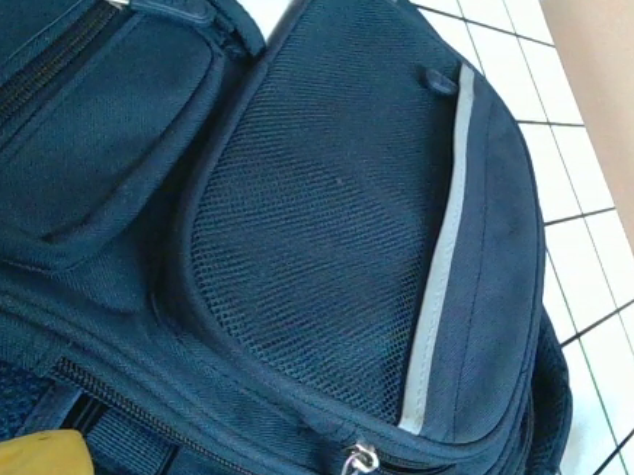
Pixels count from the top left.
Need to know the nearer one: the spot at 605,205 or the spot at 538,0. Pretty sure it's the spot at 605,205.
From this vantage point, how far off is the spot at 377,339? I'd say 0.205 m.
How far into the scene is the spot at 188,176, counting from the camera? That's 0.199 m.
Which is farther out, the spot at 527,451 or the spot at 578,220? The spot at 578,220 is the more distant one.
Taking depth into account, what's the distance between the spot at 527,451 and the spot at 348,369? They're about 0.129 m apart.
